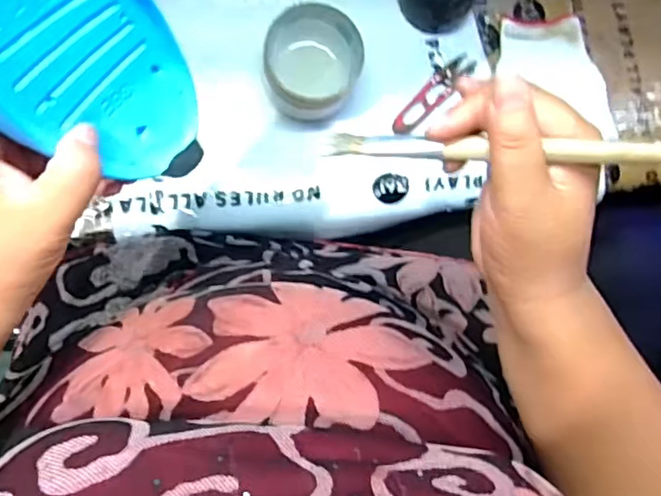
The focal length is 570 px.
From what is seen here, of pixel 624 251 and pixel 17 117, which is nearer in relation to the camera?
pixel 17 117

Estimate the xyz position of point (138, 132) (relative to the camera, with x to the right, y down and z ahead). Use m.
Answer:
(-0.104, -0.063, 0.310)

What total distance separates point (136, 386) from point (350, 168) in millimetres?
285

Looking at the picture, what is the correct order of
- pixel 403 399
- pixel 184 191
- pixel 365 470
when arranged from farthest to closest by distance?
1. pixel 184 191
2. pixel 403 399
3. pixel 365 470

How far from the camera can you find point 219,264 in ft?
1.533

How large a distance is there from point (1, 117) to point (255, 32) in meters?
0.296

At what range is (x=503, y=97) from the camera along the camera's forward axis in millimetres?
239

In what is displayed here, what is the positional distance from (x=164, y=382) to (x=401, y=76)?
1.197 ft

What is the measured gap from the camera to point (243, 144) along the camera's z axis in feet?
1.659

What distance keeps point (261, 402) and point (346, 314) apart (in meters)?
0.080

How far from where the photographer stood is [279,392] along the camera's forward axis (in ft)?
0.999

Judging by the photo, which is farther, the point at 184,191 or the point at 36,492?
the point at 184,191

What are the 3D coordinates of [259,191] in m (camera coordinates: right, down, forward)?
(-0.063, -0.050, 0.503)

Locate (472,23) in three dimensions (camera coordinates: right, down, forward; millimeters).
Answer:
(137, -215, 548)

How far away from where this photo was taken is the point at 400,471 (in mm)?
244

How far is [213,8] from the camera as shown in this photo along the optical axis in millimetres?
509

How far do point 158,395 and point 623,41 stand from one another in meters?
0.548

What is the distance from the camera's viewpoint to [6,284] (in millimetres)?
263

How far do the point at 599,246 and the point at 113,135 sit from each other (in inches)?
27.21

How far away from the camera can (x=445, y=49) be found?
54.2 centimetres

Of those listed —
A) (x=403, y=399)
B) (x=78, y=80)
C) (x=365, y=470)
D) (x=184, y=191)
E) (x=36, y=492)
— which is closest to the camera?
(x=36, y=492)

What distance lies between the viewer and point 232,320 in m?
0.335

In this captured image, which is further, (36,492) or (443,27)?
(443,27)
